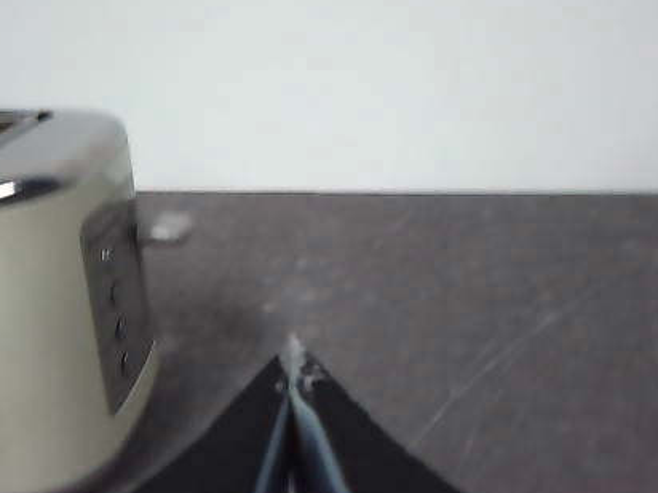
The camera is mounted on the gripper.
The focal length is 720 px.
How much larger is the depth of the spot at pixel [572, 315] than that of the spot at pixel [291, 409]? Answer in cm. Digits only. 43
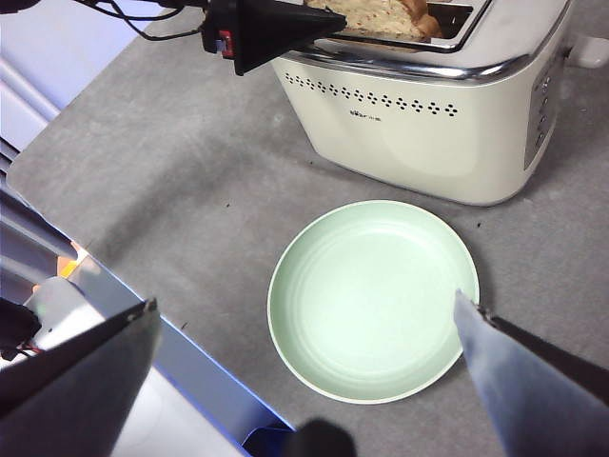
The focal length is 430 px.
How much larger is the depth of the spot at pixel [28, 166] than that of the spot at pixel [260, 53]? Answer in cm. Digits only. 42
